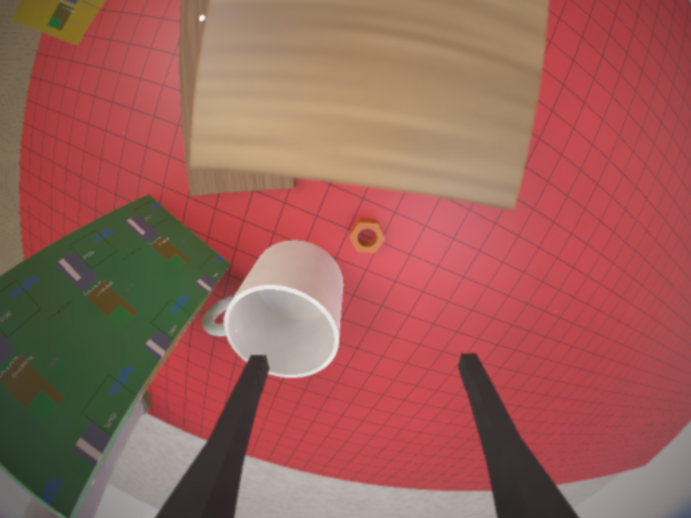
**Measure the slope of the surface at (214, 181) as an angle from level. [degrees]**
0

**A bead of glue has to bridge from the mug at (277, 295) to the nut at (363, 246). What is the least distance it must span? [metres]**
0.025

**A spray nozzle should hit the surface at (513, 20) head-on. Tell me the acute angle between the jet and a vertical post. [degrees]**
0

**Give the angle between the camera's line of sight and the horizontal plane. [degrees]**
65

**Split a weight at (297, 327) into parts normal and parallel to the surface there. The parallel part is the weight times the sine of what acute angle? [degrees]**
89

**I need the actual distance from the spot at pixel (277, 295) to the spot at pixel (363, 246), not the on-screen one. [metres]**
0.097

